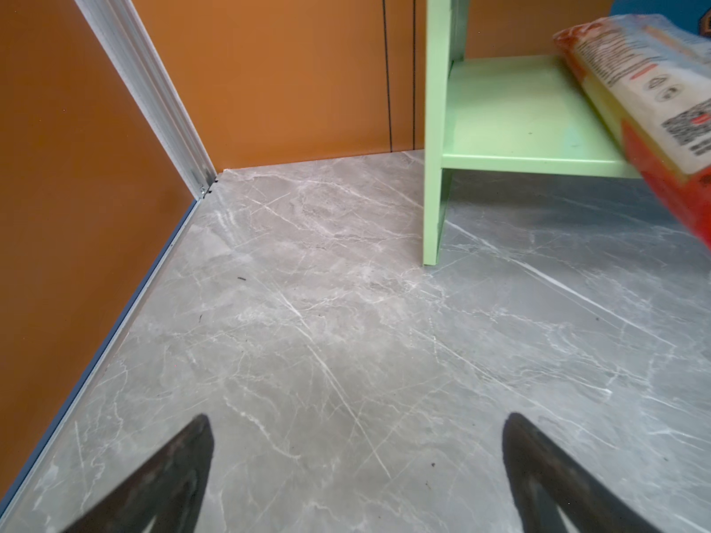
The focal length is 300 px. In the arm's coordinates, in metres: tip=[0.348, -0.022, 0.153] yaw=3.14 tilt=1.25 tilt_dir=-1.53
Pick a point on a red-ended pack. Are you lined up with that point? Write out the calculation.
Red-ended pack: pixel (696, 109)
Spot straight below the gripper: (381, 509)
Error right in the picture ≈ 0.179 m
Error up in the picture ≈ 0.127 m
Picture right, in the arm's axes = (cos(yaw), sin(yaw)) = (cos(3.14), sin(3.14)) = (-1.000, 0.002)
Picture up, in the arm's axes = (-sin(yaw), cos(yaw)) = (-0.002, -1.000)
Move = error right · picture right + error up · picture up = 0.179 · (-1.000, 0.002) + 0.127 · (-0.002, -1.000) = (-0.179, -0.127) m
Target = tip + move = (0.348, -0.022) + (-0.179, -0.127) = (0.169, -0.149) m
Length of the move = √((-0.179)² + (-0.127)²) = 0.219 m
Lined up (within 0.02 m)? 0.219 ≥ 0.02, so no
